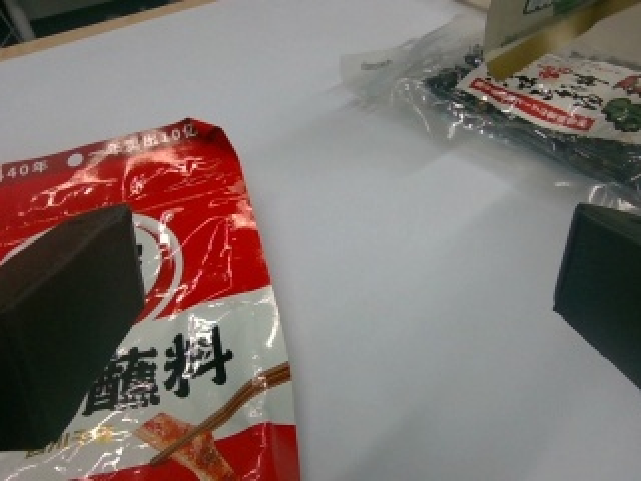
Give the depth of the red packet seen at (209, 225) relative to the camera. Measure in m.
0.202

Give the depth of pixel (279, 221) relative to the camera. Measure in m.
0.230

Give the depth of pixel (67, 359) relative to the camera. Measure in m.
0.068

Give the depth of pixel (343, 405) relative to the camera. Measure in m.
0.165

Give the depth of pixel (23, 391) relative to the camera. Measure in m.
0.059

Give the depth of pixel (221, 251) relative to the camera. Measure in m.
0.195

